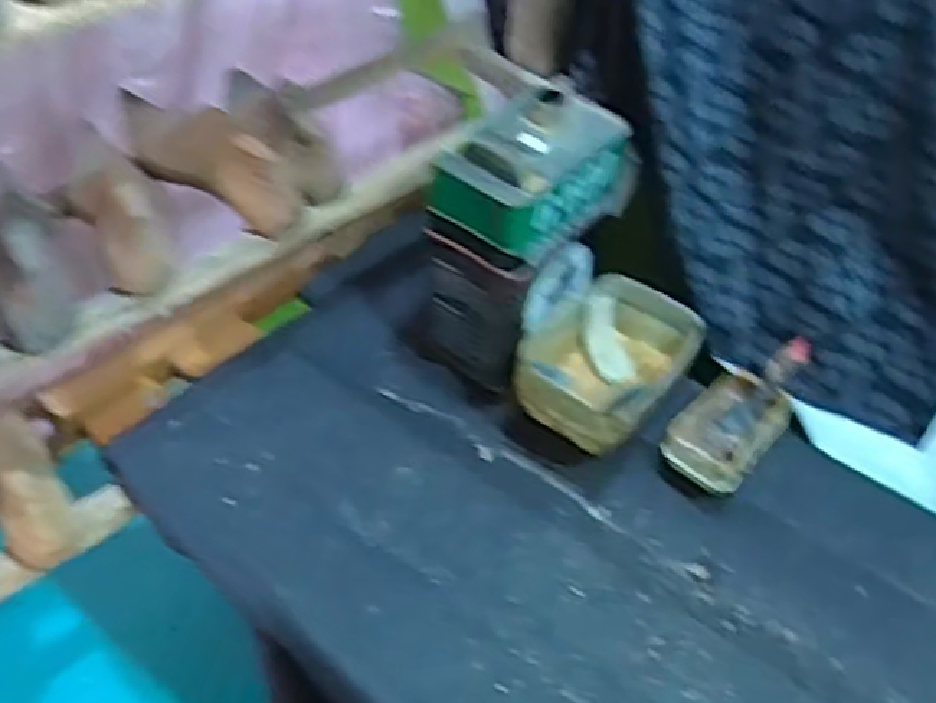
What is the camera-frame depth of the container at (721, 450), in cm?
85.5
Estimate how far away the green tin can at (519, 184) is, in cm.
82.1
